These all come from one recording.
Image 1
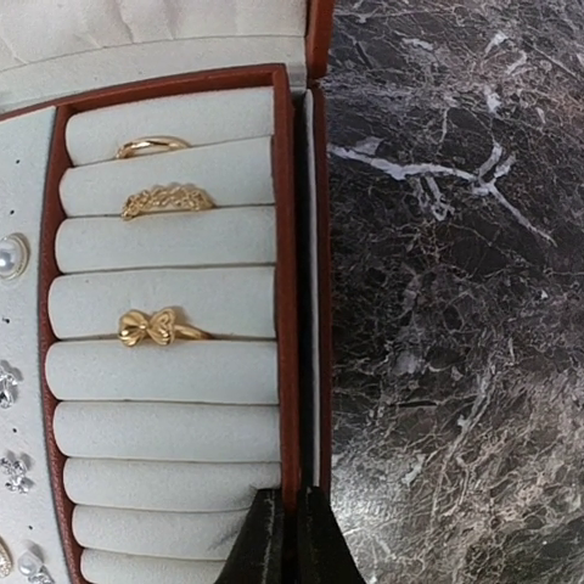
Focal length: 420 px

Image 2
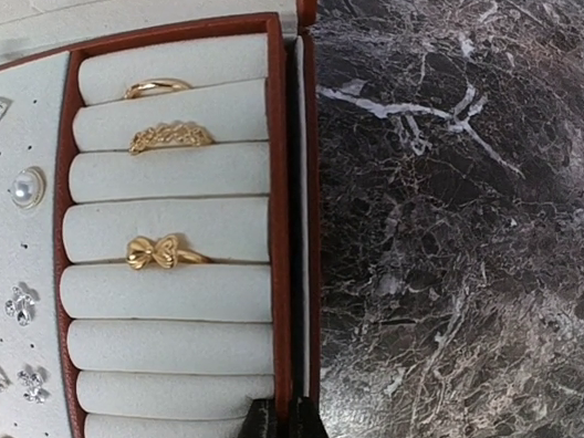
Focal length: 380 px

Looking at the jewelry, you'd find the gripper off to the right in this shot.
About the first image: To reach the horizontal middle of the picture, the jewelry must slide right.
